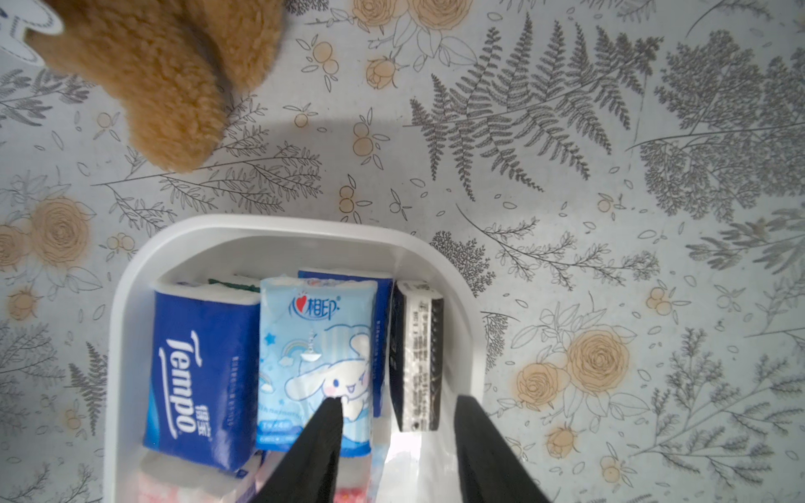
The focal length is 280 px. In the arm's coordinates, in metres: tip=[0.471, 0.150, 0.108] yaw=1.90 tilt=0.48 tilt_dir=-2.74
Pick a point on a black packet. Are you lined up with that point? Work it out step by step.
Black packet: pixel (416, 352)
Where the gripper would land: (403, 367)
Gap right in the picture ≈ 0.006 m
Gap up in the picture ≈ 0.006 m
Picture right, in the arm's axes = (cos(yaw), sin(yaw)) = (cos(1.90), sin(1.90)) = (-0.323, 0.946)
Picture up, in the arm's axes = (-sin(yaw), cos(yaw)) = (-0.946, -0.323)
Move = gap right * picture right + gap up * picture up = 0.006 * (-0.323, 0.946) + 0.006 * (-0.946, -0.323) = (-0.008, 0.004) m
Goal = tip + move = (0.471, 0.150) + (-0.008, 0.004) = (0.463, 0.154) m
Length of the move = sqrt((-0.008)^2 + 0.004^2) = 0.009 m
Lined up (within 0.02 m)? 0.009 < 0.02, so yes
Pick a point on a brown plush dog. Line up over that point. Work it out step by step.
Brown plush dog: pixel (164, 74)
Where the gripper would land: (403, 367)
Gap right in the picture ≈ -0.114 m
Gap up in the picture ≈ 0.129 m
Picture right, in the arm's axes = (cos(yaw), sin(yaw)) = (cos(1.90), sin(1.90)) = (-0.323, 0.946)
Picture up, in the arm's axes = (-sin(yaw), cos(yaw)) = (-0.946, -0.323)
Move = gap right * picture right + gap up * picture up = -0.114 * (-0.323, 0.946) + 0.129 * (-0.946, -0.323) = (-0.085, -0.150) m
Goal = tip + move = (0.471, 0.150) + (-0.085, -0.150) = (0.386, 0.000) m
Length of the move = sqrt((-0.085)^2 + (-0.150)^2) = 0.172 m
Lined up already (within 0.02 m)? 0.172 >= 0.02, so no
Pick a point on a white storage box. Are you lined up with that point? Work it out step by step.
White storage box: pixel (130, 283)
Where the gripper would land: (403, 367)
Gap right in the picture ≈ -0.118 m
Gap up in the picture ≈ 0.037 m
Picture right, in the arm's axes = (cos(yaw), sin(yaw)) = (cos(1.90), sin(1.90)) = (-0.323, 0.946)
Picture up, in the arm's axes = (-sin(yaw), cos(yaw)) = (-0.946, -0.323)
Move = gap right * picture right + gap up * picture up = -0.118 * (-0.323, 0.946) + 0.037 * (-0.946, -0.323) = (0.003, -0.124) m
Goal = tip + move = (0.471, 0.150) + (0.003, -0.124) = (0.474, 0.026) m
Length of the move = sqrt(0.003^2 + (-0.124)^2) = 0.124 m
Lined up (within 0.02 m)? 0.124 >= 0.02, so no
